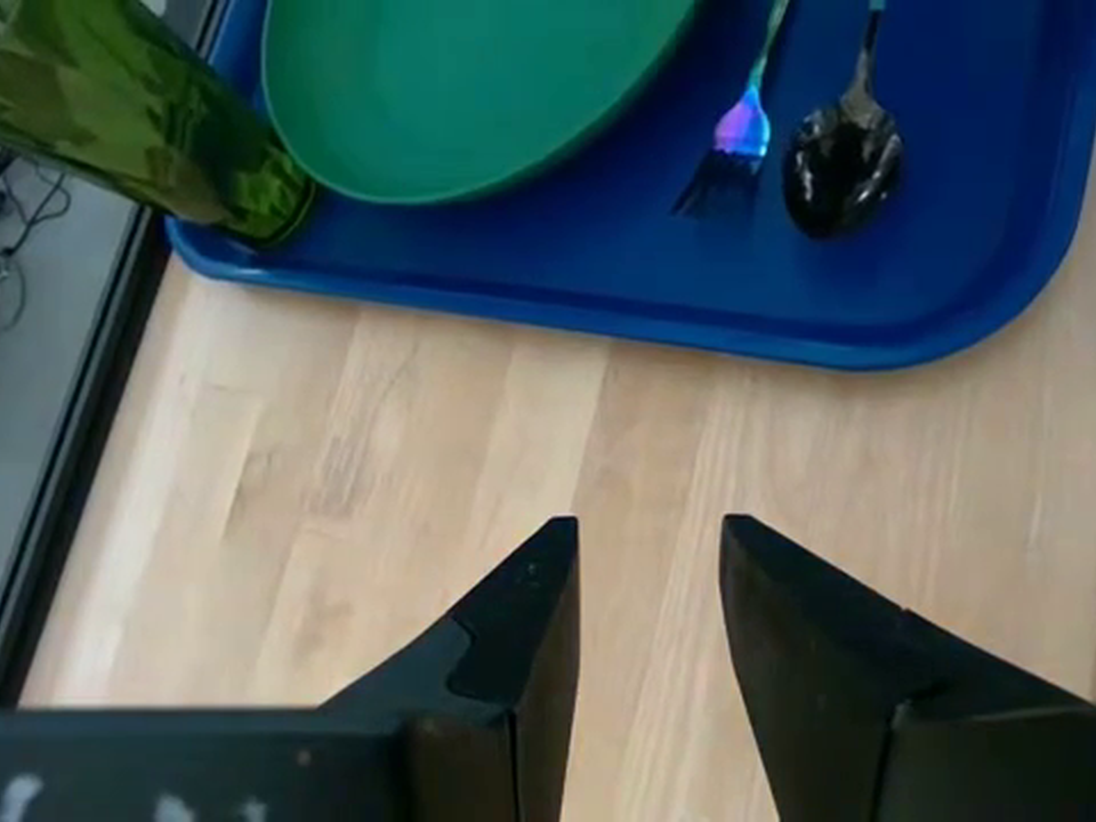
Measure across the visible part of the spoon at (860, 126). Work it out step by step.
True size ≈ 3.2 cm
Opposite edges: (823, 105), (901, 149)
Size in the image = √((901 − 823)² + (149 − 105)²) = 90 px
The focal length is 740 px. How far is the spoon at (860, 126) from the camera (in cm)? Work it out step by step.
Distance = focal length × true size / size in the image = 740 × 3.2 / 90 = 26.3 cm
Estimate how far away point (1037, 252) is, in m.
0.24
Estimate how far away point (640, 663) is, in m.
0.28
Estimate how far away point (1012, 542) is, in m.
0.24
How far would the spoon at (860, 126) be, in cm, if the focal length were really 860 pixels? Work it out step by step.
Distance = focal length × true size / size in the image = 860 × 3.2 / 90 = 30.6 cm
